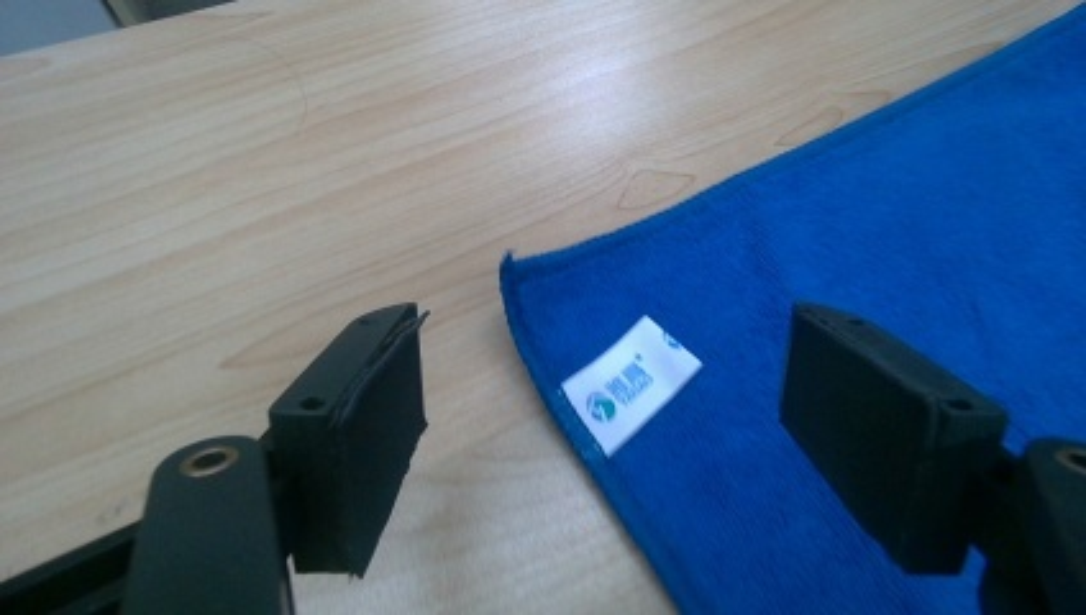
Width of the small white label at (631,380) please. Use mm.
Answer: About 20 mm.
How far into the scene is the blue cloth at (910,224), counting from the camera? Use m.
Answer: Looks like 0.180 m.
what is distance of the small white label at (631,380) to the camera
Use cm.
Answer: About 14.9 cm from the camera.
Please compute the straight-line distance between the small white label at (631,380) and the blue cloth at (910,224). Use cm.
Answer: Somewhere around 11.1 cm.
